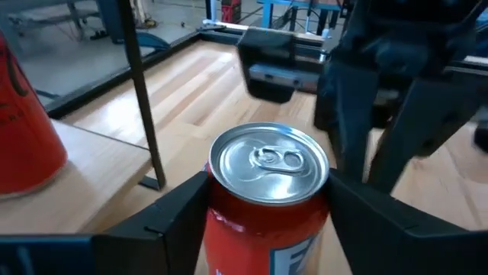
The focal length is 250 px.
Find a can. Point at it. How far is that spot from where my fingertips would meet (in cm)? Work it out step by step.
Where the fingertips would meet: at (268, 183), depth ≈ 11.0 cm
Can: at (268, 164), depth ≈ 9.9 cm
Forward = object depth − fingertip depth = 9.9 − 11.0 = -1.1 cm
Right of the fingertips ≈ -0.1 cm
Down from the fingertips ≈ -0.9 cm
Distance = √(forward² + right² + down²) = √((-1.1)² + (-0.1)² + (-0.9)²) = 1.4 cm
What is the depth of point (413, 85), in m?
0.114
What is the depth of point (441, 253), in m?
0.049
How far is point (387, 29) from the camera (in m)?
0.129
